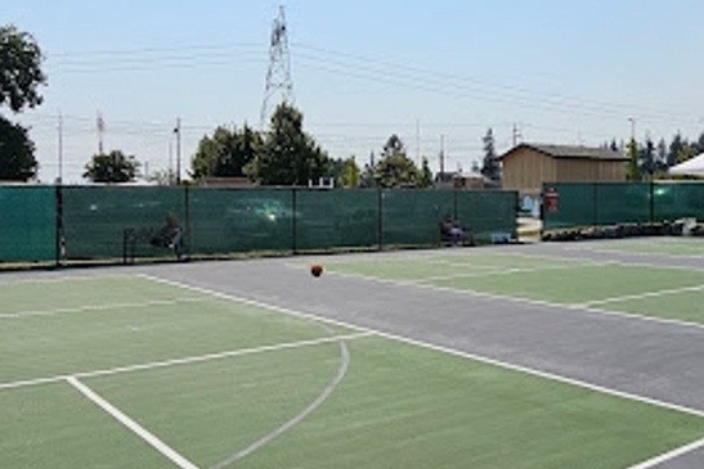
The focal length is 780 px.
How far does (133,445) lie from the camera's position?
6409 mm

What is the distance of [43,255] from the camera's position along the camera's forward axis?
2411 cm

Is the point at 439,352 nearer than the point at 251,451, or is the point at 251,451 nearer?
the point at 251,451

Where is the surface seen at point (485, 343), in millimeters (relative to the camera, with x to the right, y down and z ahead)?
(1733, 1409, 9910)

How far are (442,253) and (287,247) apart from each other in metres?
5.29

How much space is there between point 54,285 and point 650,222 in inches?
980

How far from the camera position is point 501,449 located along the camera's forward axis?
5760 mm

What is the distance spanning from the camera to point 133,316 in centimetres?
1351

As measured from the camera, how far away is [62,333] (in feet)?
39.4

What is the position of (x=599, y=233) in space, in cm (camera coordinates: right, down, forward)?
(1054, -4, 3205)

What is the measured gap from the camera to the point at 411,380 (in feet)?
26.5

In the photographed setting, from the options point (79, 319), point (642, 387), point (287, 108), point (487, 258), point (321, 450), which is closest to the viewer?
point (321, 450)

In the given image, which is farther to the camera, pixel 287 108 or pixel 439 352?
pixel 287 108

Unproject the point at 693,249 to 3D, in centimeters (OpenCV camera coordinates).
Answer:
(1155, 55, 2491)

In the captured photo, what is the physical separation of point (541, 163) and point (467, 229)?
1804 inches

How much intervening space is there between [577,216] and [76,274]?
20552mm

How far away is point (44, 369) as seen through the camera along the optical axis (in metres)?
9.48

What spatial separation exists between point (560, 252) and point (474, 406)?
1932 centimetres

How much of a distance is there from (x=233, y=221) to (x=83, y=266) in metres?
4.78

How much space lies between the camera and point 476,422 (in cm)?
649

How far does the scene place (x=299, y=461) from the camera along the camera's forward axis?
575 centimetres

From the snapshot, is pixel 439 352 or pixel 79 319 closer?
pixel 439 352

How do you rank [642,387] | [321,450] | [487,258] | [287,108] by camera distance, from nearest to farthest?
[321,450], [642,387], [487,258], [287,108]
